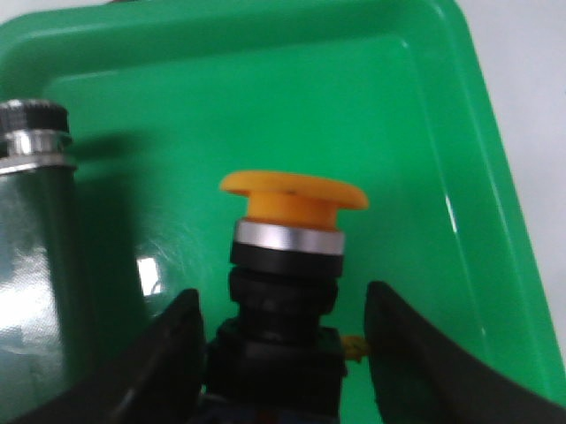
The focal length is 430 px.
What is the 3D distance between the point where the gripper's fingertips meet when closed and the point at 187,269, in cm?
10.0

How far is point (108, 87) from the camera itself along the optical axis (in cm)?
21.3

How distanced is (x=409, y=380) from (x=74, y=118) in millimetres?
194

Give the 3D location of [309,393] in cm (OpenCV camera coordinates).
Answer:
(0.5, 4.3, 9.8)

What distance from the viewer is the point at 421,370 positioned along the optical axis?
3.03 inches

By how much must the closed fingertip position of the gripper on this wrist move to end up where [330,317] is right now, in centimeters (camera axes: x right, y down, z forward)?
(2.1, 2.4, 9.2)

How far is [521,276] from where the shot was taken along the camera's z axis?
0.208 m

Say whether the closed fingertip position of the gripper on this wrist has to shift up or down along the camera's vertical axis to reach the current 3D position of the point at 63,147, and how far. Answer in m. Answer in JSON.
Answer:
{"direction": "up", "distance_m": 0.053}

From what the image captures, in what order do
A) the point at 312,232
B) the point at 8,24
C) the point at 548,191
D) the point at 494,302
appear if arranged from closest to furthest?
1. the point at 312,232
2. the point at 8,24
3. the point at 494,302
4. the point at 548,191

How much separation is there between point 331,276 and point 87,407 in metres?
0.058

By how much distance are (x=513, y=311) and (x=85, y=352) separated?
19.1cm

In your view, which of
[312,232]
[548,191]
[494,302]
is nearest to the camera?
[312,232]

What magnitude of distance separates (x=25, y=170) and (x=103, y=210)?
49 mm

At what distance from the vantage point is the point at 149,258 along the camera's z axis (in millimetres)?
204

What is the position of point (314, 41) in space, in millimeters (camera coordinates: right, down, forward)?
(15, -88, 236)

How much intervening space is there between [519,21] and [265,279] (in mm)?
254

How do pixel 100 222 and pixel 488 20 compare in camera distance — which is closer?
pixel 100 222

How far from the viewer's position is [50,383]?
0.154 m

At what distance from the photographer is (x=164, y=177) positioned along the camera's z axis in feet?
0.695

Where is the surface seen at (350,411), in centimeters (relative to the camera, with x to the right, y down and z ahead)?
(3.0, 9.6, 20.2)

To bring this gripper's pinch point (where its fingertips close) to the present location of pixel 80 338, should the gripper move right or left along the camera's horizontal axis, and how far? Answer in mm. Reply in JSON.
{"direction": "left", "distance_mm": 77}

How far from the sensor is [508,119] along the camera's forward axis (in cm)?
25.0

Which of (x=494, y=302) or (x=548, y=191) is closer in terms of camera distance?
(x=494, y=302)

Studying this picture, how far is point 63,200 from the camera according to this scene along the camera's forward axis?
6.51 inches

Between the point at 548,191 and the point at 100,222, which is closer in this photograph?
the point at 100,222

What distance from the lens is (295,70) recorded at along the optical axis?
234mm

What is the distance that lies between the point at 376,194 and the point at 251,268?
142mm
